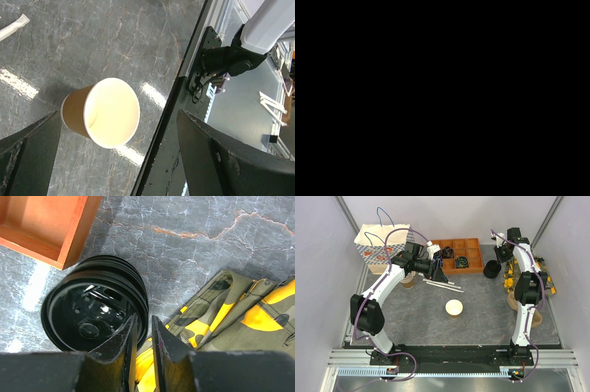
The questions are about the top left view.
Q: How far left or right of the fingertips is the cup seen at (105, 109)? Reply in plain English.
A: Relative to the jaws, the side-to-side position of the cup seen at (105, 109) is 0.9 inches to the left.
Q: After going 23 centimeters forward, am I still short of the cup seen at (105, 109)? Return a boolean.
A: False
